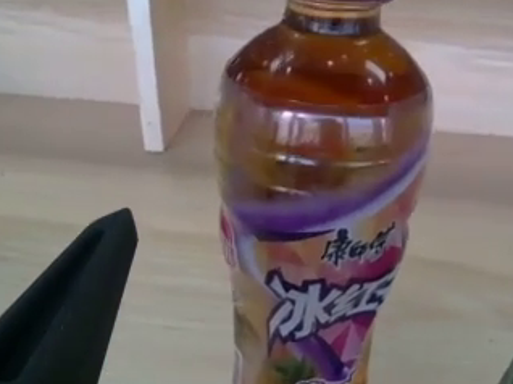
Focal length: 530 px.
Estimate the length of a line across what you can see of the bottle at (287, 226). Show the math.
True span: about 5.4 cm
Edges: (221, 226), (407, 226)
Apparent span = 407 - 221 = 186 px
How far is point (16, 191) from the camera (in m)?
0.430
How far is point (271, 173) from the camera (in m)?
0.135
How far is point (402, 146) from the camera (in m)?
0.134
